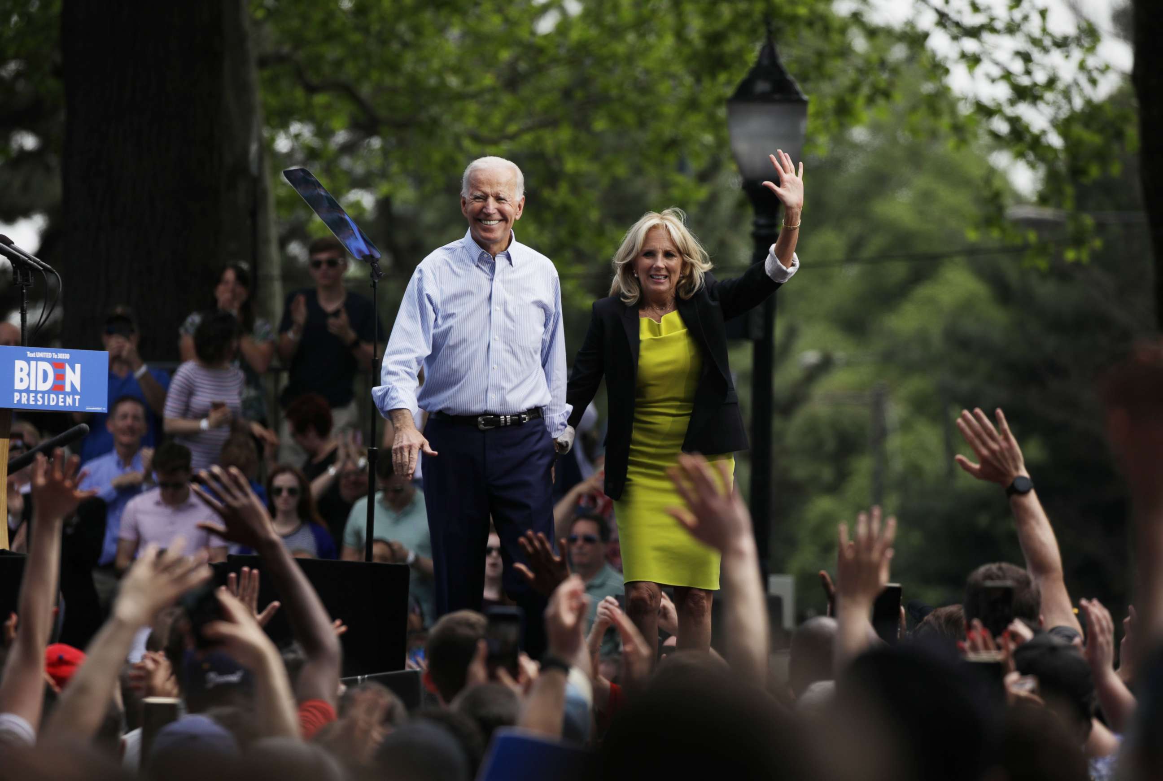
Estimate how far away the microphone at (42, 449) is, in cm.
1137.5
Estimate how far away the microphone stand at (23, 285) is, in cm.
1274.2
